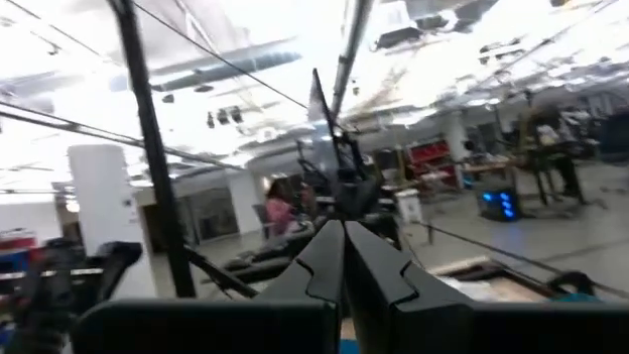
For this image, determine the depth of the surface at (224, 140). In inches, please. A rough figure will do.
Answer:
About 202 inches.
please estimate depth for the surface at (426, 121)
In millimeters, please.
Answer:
It's 5524 millimeters away.
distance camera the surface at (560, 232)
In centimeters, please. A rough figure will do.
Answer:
Its depth is about 376 centimeters.
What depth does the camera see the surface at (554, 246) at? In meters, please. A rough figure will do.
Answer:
3.35 meters from the camera.
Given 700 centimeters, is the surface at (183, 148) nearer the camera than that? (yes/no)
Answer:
yes
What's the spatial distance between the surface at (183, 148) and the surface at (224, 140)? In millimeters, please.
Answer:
About 623 millimeters.
